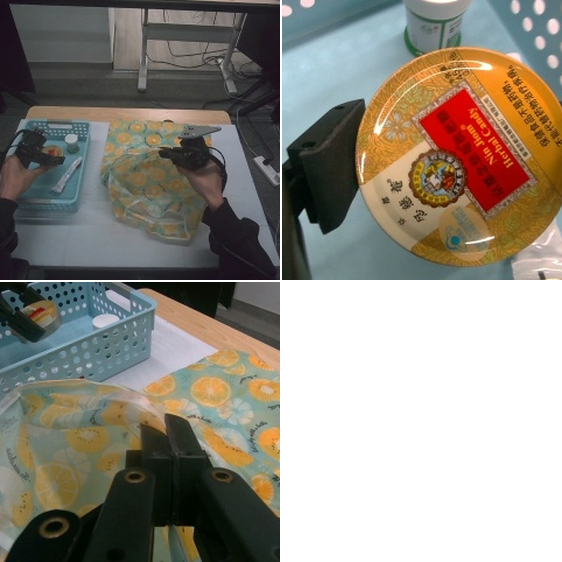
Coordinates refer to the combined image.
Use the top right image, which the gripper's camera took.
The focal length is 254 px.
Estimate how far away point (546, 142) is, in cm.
7.4
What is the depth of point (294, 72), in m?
0.167
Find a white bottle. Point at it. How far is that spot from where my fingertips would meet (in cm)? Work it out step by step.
Where the fingertips would meet: at (454, 129), depth ≈ 10.8 cm
White bottle: at (436, 25), depth ≈ 14.0 cm
Ahead = object depth - fingertip depth = 14.0 - 10.8 = 3.2 cm
Right of the fingertips ≈ -0.8 cm
Down from the fingertips ≈ -5.9 cm
Distance = √(ahead² + right² + down²) = √(3.2² + (-0.8)² + (-5.9)²) = 6.8 cm
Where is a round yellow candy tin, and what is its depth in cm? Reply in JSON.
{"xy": [463, 154], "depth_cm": 7.3}
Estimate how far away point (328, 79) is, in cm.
16.8
